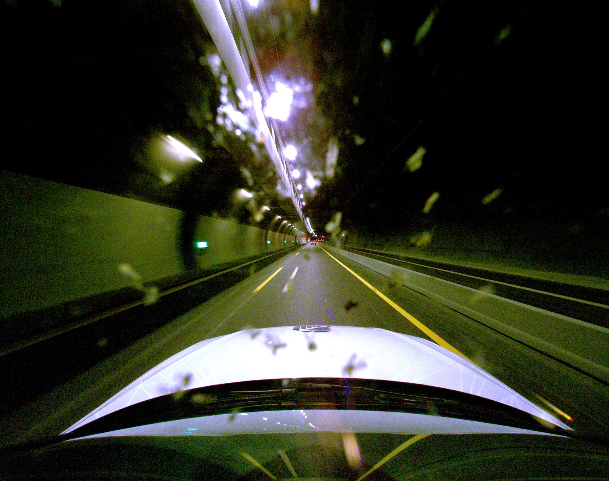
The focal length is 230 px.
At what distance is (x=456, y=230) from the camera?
16431mm

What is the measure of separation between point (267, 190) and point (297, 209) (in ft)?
37.9

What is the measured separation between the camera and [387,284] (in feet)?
25.9

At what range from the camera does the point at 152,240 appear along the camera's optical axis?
361 inches

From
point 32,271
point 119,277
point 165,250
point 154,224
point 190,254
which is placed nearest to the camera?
point 32,271

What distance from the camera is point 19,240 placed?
503 centimetres

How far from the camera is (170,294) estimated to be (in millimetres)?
6731

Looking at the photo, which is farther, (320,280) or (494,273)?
(494,273)

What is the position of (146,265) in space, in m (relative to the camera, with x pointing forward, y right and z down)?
(8.74, -6.24, 1.00)

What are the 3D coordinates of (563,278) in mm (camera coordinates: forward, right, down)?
(8012, 8959, 1378)

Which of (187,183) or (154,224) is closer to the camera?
(154,224)

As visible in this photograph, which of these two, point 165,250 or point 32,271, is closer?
point 32,271

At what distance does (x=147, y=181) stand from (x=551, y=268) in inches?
651

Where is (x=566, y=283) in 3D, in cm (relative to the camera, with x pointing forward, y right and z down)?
(756, 856, 146)

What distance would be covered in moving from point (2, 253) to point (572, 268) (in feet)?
56.8

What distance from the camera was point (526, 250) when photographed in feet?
36.0

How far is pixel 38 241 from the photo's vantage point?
538 centimetres

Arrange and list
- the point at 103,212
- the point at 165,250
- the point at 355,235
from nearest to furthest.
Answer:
1. the point at 103,212
2. the point at 165,250
3. the point at 355,235

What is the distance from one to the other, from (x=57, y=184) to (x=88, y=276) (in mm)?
2506

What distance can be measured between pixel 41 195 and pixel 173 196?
15.3 ft

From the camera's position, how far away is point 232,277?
968cm

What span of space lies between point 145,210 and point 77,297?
3.68 meters

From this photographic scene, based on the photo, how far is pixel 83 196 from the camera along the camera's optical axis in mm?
6220
